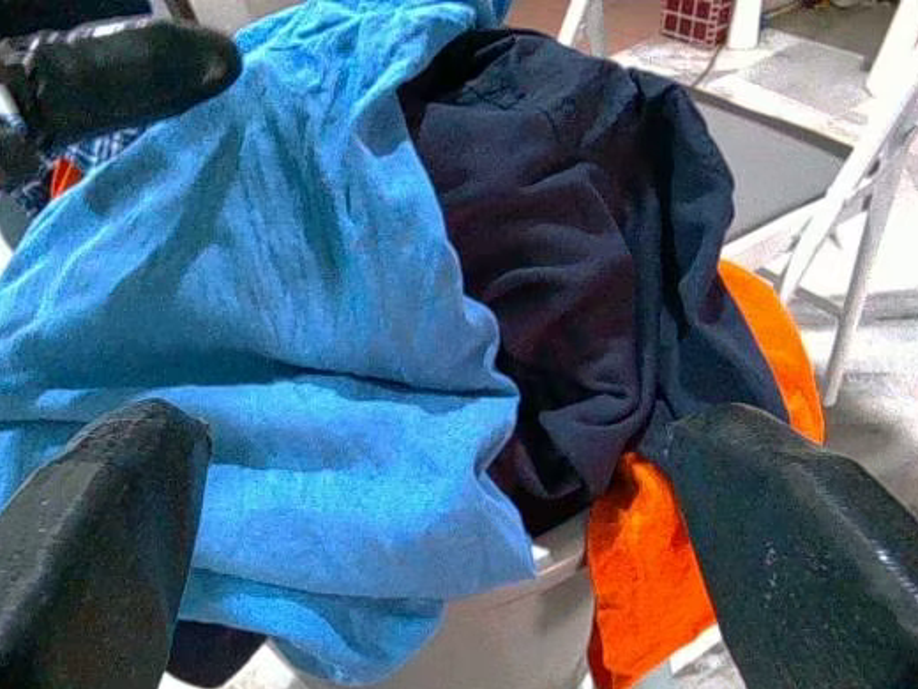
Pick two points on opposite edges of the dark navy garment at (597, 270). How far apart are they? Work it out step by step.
True span ≈ 15.0 cm
Edges: (541, 36), (641, 450)
Span in pixels = √((641 - 541)² + (450 - 36)²) = 426 px
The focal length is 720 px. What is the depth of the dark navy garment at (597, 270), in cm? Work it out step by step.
Distance = focal length · true span / span in pixels = 720 · 15.0 / 426 = 25.4 cm
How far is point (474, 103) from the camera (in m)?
0.23
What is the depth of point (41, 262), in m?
0.26
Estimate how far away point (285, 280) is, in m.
0.23
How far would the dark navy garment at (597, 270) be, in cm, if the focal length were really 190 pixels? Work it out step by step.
Distance = focal length · true span / span in pixels = 190 · 15.0 / 426 = 6.7 cm
